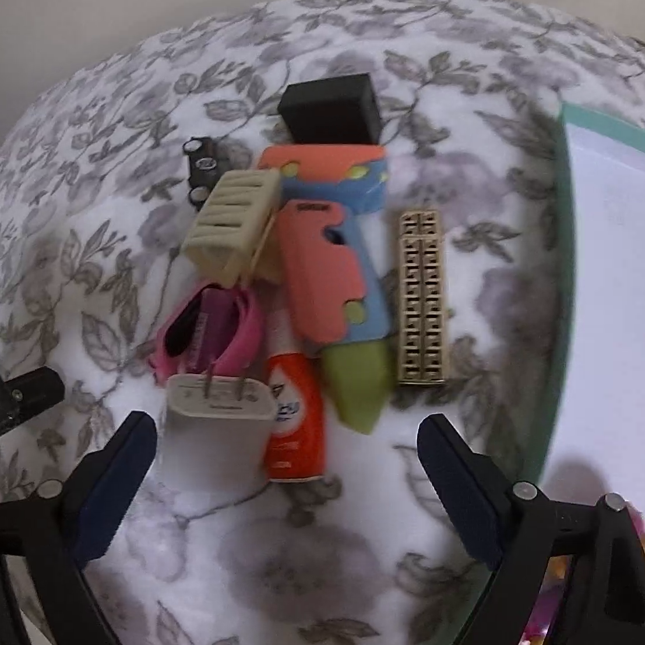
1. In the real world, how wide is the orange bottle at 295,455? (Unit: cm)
2.0
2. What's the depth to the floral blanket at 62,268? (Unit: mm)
252
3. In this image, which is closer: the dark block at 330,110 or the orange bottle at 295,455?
orange bottle
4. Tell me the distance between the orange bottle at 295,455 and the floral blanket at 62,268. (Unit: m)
0.240
